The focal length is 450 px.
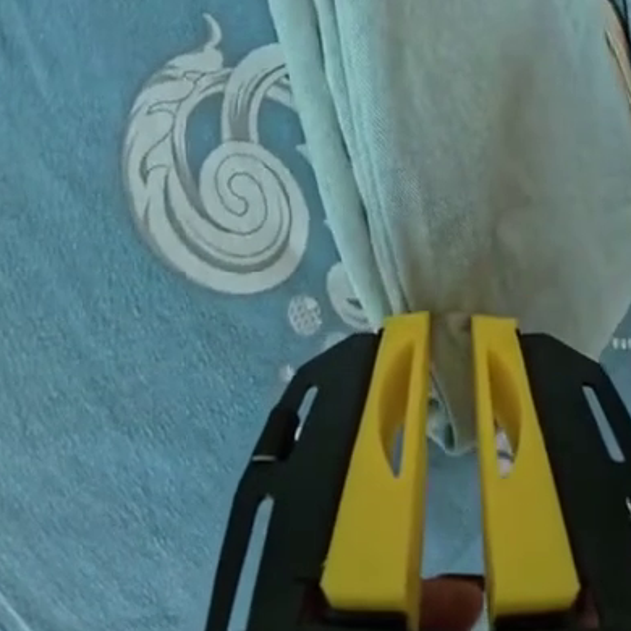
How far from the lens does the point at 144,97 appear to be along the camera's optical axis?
9.75 inches

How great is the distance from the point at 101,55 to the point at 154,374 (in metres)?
0.18

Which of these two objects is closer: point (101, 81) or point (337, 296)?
point (101, 81)

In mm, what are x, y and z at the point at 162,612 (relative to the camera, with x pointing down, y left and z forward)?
(158, 95, 218)

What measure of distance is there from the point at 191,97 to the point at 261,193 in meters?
0.07

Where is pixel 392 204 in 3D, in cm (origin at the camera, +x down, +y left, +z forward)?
(-6.7, -4.4, 26.7)

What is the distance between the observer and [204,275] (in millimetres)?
259

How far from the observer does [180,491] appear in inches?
9.31

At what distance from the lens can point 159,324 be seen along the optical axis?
24.4 cm

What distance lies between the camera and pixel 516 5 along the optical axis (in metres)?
0.34

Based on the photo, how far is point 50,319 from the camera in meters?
0.22

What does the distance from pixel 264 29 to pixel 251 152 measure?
0.321 ft

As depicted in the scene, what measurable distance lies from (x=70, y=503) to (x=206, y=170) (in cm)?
19.3

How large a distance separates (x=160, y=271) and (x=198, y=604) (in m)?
0.18

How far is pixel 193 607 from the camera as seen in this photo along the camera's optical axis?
0.741ft

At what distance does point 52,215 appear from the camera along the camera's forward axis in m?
0.22

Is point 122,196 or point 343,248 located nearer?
point 122,196

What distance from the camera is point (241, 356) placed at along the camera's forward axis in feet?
0.87

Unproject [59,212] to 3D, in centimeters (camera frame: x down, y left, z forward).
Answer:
(-5.2, 13.6, 22.2)

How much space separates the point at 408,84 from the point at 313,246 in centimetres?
12.2
